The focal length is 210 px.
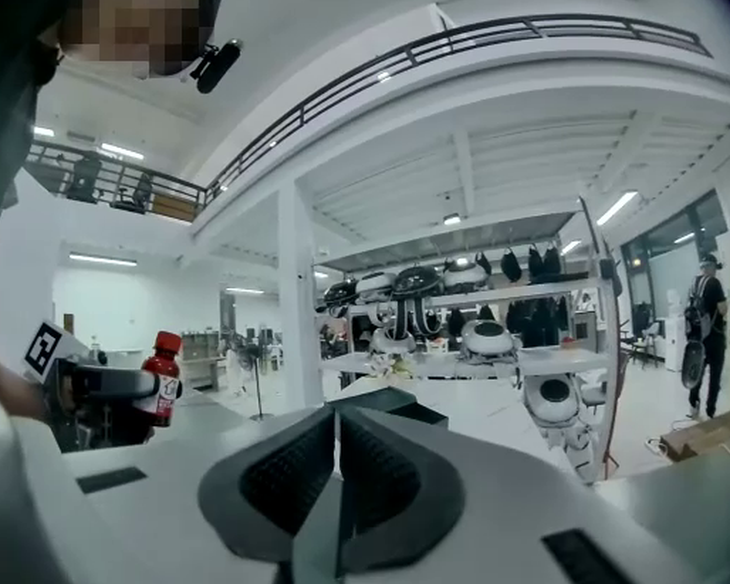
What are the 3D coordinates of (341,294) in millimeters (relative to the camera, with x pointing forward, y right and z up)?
(1690, -183, -21)

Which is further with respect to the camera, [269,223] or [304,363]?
[269,223]

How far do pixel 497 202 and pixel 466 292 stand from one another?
240.3 centimetres

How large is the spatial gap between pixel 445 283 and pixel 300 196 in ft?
4.719

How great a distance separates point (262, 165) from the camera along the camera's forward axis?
1888 millimetres

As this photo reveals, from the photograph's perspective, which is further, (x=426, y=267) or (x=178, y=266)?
(x=178, y=266)

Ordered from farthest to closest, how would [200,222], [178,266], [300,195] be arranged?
[178,266]
[200,222]
[300,195]

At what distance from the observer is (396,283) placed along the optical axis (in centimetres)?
136.8

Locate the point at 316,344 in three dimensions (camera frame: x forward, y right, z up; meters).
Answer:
(1.678, -0.393, -0.424)

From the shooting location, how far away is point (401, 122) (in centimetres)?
131.4

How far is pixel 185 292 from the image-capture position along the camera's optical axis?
3.621m

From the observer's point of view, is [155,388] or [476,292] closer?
[155,388]

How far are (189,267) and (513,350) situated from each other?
17.512 feet

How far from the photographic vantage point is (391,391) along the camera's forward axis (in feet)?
2.179

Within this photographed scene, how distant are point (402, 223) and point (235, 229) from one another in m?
2.538

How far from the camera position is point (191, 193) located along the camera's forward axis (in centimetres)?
312.0

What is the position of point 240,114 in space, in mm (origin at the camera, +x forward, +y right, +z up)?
(3021, -2207, 3376)

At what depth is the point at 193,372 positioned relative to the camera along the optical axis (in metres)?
3.508

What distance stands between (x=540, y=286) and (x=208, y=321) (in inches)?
207.61

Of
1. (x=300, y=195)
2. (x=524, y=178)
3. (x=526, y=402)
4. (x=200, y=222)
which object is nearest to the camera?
(x=526, y=402)

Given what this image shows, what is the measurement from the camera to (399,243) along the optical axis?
1.426m

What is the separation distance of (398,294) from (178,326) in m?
4.517

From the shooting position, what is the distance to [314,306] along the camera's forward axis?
171.0 centimetres
